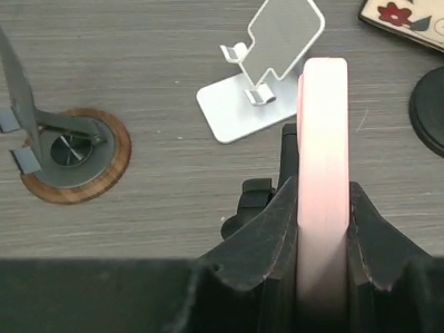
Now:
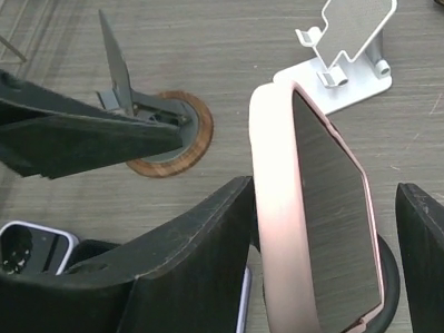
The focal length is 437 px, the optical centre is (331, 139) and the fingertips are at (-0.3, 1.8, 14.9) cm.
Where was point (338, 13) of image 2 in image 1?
[265, 30]
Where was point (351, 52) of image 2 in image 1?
[279, 70]
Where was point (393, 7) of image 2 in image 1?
[321, 26]
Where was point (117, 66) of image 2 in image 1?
[16, 80]
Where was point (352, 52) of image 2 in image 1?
[280, 70]
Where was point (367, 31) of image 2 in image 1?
[296, 49]
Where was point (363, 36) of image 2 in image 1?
[291, 54]
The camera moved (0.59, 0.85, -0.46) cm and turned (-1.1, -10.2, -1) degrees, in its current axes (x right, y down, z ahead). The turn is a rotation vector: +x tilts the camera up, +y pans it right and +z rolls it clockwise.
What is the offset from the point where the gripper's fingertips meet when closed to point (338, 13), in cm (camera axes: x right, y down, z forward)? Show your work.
Same point in image 1: (265, 30)
Lens distortion: small
Without the rotation = (265, 30) rotated by (1.1, 10.2, 1) degrees = (345, 22)
Shift in y = 22 - 13 = 9 px, too small to triangulate
Depth by eye ≈ 37.7 cm
Right of the camera = (x - centre x) × depth / focal length = (338 - 331) × 37.7 / 437 = 0.6 cm
Down from the camera = (y - centre y) × depth / focal length = (13 - 139) × 37.7 / 437 = -10.9 cm
Offset = (right, down, depth) - fingertips = (0.6, -10.9, 37.7) - (-0.3, 1.8, 14.9) = (0.9, -12.7, 22.8) cm
Is that point where the fingertips would close? no
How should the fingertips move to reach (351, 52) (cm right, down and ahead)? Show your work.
Same point in image 1: (279, 70)
Lens distortion: small, but there's too little parallax to triangulate reliably
Depth by eye ≈ 36.8 cm
Right of the camera = (x - centre x) × depth / focal length = (351 - 331) × 36.8 / 437 = 1.7 cm
Down from the camera = (y - centre y) × depth / focal length = (52 - 139) × 36.8 / 437 = -7.3 cm
Offset = (right, down, depth) - fingertips = (1.7, -7.3, 36.8) - (-0.3, 1.8, 14.9) = (2.0, -9.1, 21.9) cm
Is that point where the fingertips would close? no
